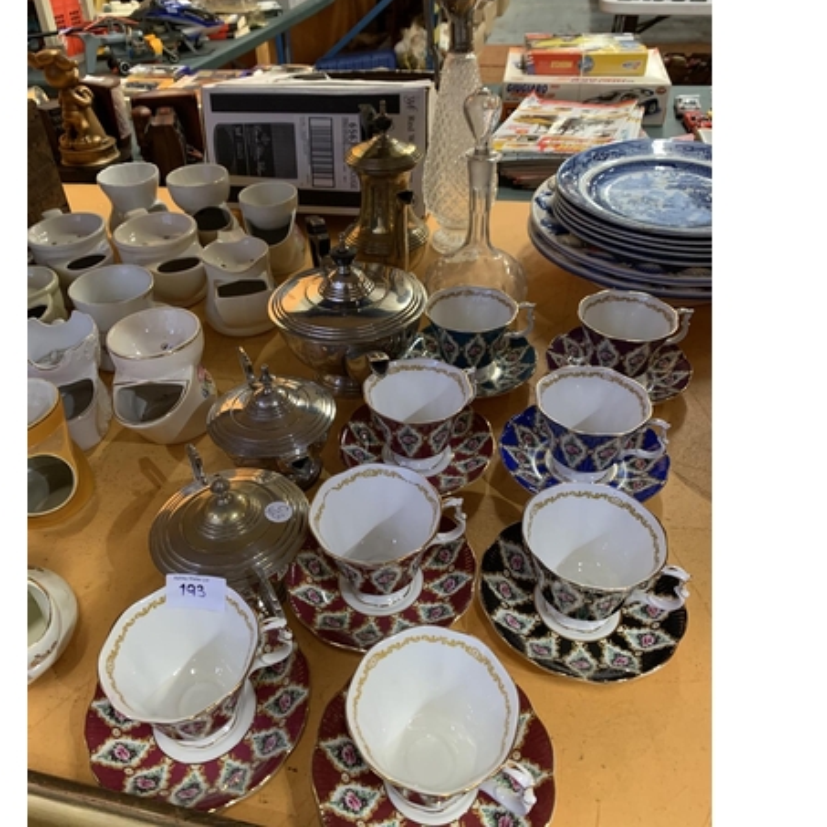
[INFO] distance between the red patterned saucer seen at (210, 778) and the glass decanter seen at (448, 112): 73.7 cm
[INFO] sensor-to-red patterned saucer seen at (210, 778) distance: 64.4 cm
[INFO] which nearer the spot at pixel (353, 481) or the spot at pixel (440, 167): the spot at pixel (353, 481)
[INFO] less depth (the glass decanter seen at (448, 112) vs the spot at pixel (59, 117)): the glass decanter seen at (448, 112)
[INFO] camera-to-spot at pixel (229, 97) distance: 117.5 cm
